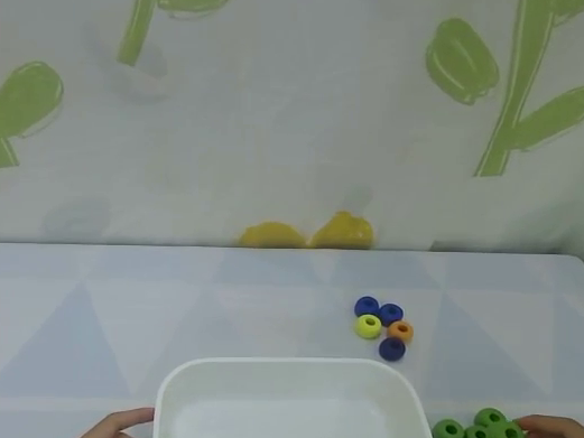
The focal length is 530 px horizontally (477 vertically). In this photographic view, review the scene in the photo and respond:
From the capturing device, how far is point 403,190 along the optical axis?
0.703 m

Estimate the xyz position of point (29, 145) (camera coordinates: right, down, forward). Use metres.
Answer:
(-0.294, -0.091, 0.578)

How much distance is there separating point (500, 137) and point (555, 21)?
14.1 centimetres

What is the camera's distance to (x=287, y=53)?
1.838 ft

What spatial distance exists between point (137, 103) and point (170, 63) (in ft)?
0.196

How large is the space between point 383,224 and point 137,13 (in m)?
0.413

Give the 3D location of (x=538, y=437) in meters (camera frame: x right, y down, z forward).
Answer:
(0.212, 0.211, 0.455)

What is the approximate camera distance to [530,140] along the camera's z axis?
677mm

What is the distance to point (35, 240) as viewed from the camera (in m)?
0.653

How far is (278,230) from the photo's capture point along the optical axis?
71.2 centimetres

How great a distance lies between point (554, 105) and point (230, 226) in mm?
408

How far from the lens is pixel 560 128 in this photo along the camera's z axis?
0.674 m

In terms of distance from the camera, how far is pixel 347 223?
722mm

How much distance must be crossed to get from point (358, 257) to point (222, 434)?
347 mm

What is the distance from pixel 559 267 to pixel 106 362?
61.3 cm

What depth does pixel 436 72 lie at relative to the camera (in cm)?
59.6

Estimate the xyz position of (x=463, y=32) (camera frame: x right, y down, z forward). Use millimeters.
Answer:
(167, -202, 570)

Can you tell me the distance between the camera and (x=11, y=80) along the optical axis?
524mm
